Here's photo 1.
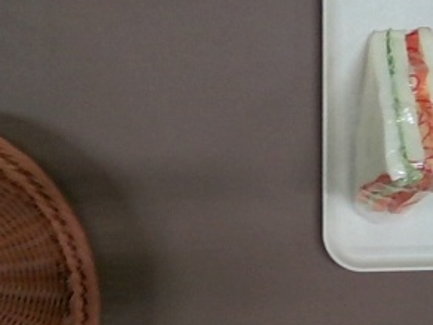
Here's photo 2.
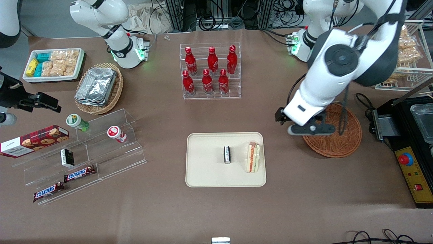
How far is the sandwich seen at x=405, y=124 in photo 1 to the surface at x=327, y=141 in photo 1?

approximately 9.4cm

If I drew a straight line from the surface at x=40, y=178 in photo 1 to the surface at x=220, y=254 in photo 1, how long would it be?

approximately 15.9cm

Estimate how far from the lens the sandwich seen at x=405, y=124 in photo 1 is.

approximately 38.7cm

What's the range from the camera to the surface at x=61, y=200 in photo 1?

approximately 44.2cm

